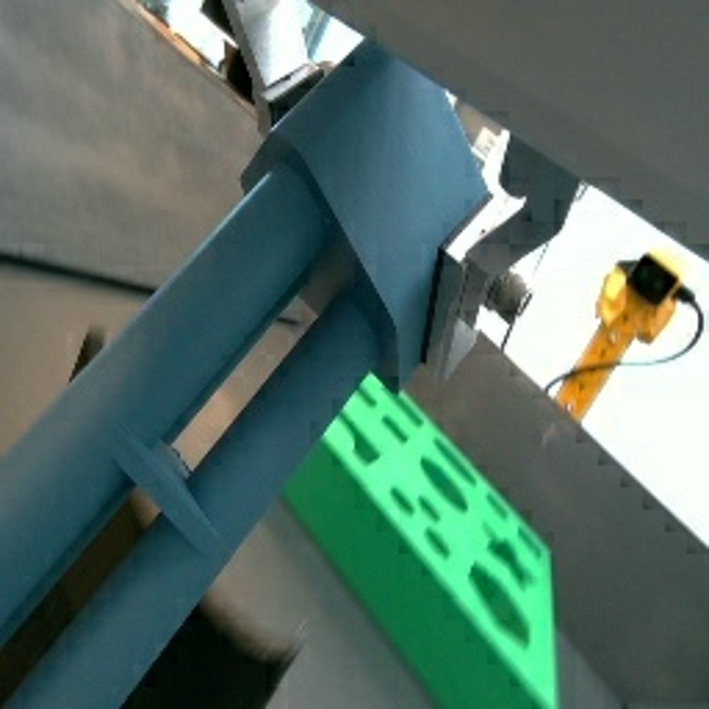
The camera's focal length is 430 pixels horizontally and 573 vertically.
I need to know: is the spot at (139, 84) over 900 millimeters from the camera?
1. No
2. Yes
1
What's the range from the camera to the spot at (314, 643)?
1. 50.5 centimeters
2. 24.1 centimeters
2
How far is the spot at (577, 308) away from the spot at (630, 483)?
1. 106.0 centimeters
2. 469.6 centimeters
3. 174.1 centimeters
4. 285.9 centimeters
1
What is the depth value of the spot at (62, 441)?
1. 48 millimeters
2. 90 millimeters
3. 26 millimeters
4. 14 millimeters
2
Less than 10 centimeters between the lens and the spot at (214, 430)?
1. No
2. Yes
1
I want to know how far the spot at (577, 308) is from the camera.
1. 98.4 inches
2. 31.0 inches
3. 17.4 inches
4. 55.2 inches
4
